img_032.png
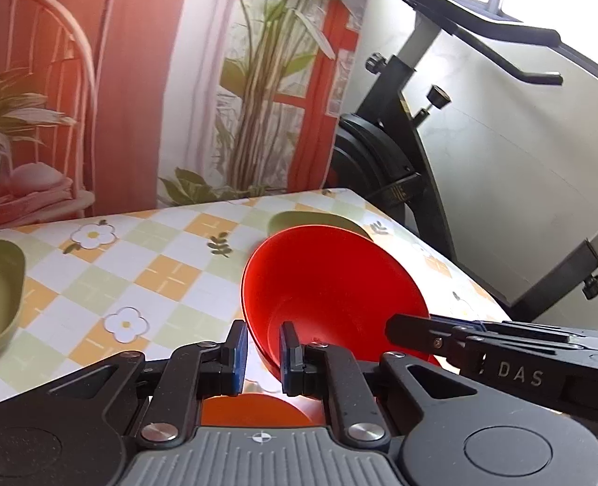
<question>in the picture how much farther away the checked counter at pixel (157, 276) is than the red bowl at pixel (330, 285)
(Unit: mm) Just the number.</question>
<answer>136</answer>
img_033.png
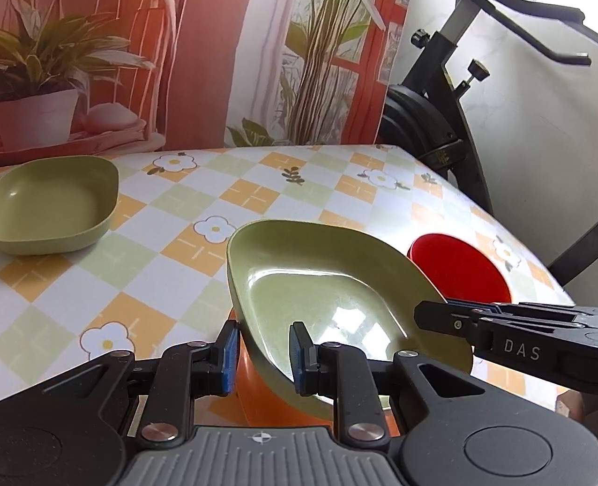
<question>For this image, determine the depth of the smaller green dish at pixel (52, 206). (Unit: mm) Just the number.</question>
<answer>308</answer>
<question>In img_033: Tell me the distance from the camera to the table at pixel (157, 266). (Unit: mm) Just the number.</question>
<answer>299</answer>
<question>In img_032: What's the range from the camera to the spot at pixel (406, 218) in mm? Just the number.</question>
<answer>872</answer>
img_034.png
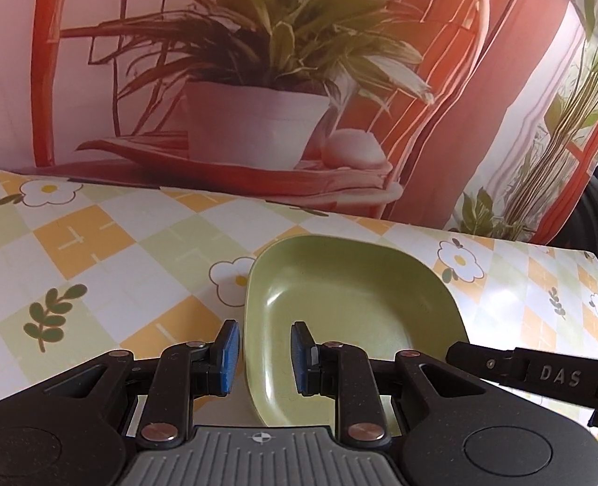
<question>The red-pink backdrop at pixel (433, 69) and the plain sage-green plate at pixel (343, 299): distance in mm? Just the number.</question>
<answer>268</answer>
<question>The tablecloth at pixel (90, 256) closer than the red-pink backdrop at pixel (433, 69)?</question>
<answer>yes</answer>
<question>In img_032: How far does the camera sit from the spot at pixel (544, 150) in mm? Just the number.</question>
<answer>783</answer>
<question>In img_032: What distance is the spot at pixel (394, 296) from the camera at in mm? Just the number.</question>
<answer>215</answer>
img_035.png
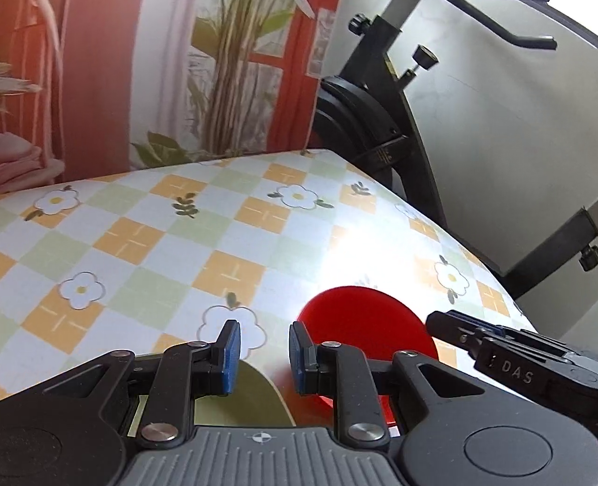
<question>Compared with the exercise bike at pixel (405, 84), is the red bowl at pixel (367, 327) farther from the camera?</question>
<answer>no</answer>
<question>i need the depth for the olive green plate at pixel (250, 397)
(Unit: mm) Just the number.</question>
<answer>220</answer>
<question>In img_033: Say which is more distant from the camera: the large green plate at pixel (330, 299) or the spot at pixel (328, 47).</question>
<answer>spot at pixel (328, 47)</answer>
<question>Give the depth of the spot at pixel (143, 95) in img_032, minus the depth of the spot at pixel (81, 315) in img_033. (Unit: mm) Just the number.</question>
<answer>222</answer>
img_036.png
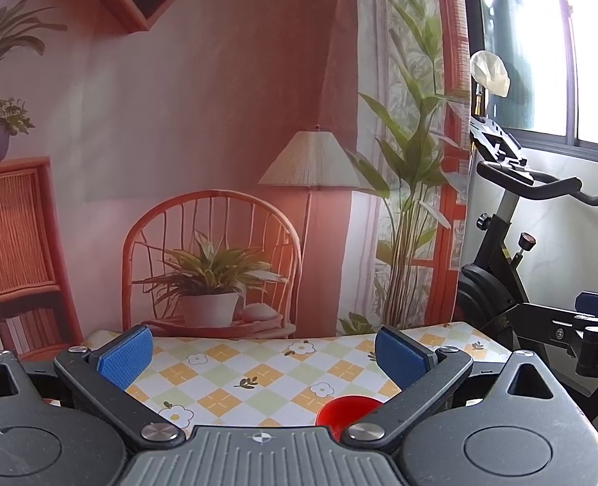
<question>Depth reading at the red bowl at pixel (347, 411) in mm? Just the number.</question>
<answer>475</answer>
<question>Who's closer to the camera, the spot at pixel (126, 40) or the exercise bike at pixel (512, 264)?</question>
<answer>spot at pixel (126, 40)</answer>
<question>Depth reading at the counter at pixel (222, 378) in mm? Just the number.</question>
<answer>621</answer>
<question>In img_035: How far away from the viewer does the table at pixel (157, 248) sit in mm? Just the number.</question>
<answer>338</answer>
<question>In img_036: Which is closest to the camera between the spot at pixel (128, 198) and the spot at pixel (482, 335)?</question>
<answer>spot at pixel (128, 198)</answer>
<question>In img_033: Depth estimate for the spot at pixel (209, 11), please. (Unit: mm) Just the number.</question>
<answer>449</answer>
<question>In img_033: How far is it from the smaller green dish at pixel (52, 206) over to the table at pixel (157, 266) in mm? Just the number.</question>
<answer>150</answer>
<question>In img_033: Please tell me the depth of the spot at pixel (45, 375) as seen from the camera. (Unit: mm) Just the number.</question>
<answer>188</answer>
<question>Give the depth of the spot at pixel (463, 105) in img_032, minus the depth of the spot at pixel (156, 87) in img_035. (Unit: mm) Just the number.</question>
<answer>421</answer>
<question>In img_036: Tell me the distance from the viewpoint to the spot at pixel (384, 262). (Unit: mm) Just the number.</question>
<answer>935</answer>
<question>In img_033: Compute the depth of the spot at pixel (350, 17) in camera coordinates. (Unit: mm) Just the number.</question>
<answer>598</answer>
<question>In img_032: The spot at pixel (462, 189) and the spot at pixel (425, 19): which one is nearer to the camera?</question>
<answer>spot at pixel (425, 19)</answer>
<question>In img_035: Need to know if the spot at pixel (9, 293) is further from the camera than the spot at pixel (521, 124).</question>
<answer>no</answer>
